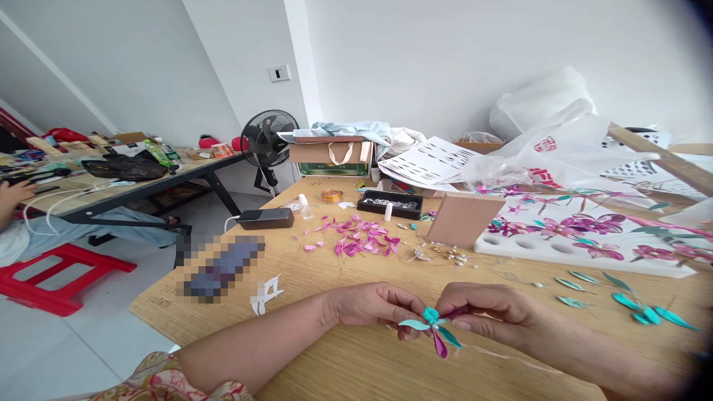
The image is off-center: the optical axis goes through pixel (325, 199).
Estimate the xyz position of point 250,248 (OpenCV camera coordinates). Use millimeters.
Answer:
(-166, 144, 387)

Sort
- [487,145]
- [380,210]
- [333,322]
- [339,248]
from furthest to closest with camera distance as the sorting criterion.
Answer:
[487,145]
[380,210]
[339,248]
[333,322]

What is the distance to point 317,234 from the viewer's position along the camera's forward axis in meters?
0.418

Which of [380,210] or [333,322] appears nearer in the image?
[333,322]

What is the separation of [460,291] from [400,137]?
68.6 centimetres

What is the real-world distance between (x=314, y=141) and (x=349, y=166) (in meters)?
0.187

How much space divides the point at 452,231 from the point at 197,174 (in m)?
1.271

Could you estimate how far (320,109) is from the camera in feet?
3.613

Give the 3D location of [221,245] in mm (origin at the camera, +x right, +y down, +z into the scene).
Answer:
(-214, 125, 358)

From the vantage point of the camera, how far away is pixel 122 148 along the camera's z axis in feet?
5.227

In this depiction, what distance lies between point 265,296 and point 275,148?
89.8 cm

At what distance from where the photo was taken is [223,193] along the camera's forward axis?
127.5 centimetres

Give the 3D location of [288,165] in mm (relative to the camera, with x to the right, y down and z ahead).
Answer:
(-287, -354, 1358)

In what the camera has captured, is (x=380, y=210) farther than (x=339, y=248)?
Yes

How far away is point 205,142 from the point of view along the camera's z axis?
62.39 inches

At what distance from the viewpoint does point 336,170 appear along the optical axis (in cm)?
72.1

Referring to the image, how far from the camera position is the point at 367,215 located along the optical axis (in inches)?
18.55

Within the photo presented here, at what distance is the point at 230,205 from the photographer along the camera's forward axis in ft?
4.266

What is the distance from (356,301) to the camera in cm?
21.3

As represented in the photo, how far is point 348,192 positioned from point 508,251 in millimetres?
413

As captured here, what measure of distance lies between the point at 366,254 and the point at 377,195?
26.1 cm

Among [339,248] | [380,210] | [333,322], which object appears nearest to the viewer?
[333,322]
